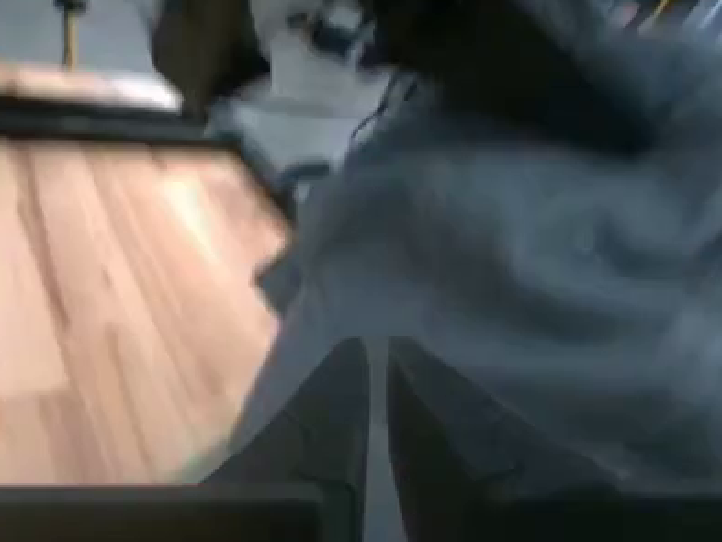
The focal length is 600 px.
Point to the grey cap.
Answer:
[605,274]

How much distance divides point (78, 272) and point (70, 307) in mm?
41

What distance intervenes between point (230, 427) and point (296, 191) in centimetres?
32.0

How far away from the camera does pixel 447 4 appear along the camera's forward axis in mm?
151

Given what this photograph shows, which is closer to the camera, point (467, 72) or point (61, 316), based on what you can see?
point (467, 72)

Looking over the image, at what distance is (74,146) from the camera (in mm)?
584

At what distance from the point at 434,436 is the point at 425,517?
1.4 centimetres

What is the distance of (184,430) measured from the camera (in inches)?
14.86

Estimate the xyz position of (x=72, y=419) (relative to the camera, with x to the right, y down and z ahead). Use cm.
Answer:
(-17.5, 9.0, 35.1)

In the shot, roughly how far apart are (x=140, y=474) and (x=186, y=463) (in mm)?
28

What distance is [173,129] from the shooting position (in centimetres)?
66.4

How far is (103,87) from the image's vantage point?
69.2 centimetres

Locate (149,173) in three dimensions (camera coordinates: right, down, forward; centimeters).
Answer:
(-21.8, -10.1, 59.9)

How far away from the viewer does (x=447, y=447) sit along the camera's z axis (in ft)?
0.24

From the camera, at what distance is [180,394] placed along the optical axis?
1.305ft

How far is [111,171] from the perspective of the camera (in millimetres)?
575

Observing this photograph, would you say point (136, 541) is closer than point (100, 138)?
Yes
